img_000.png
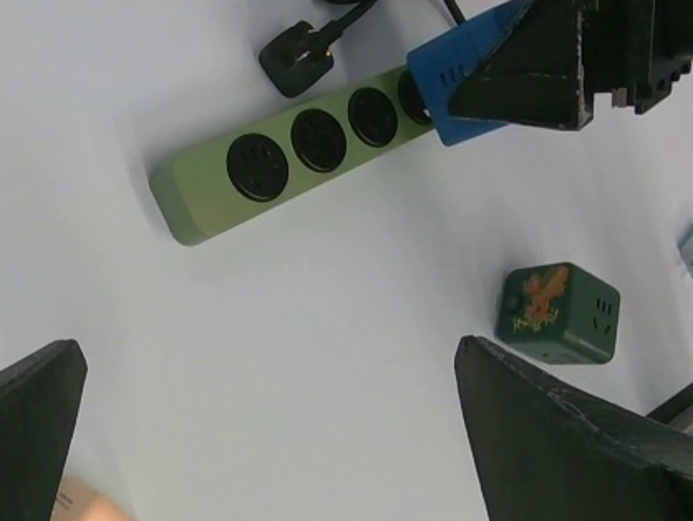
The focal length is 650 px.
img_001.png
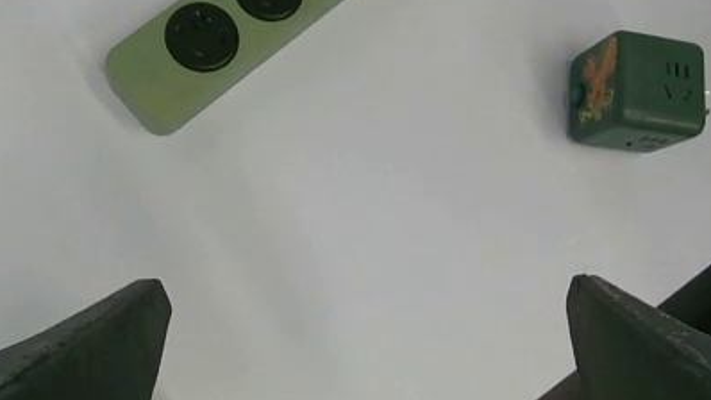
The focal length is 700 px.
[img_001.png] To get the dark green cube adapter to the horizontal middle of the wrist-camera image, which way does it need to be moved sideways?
left

